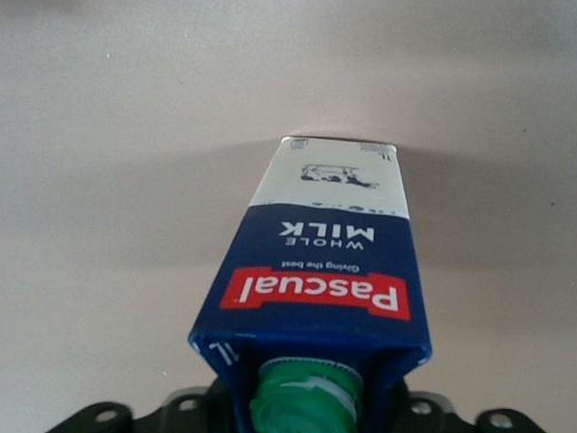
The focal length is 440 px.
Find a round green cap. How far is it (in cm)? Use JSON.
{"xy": [310, 417], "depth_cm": 11.5}
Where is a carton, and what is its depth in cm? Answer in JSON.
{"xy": [317, 294], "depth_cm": 13.0}
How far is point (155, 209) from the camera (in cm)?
31.5
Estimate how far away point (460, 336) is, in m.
0.354
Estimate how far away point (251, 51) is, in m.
0.266
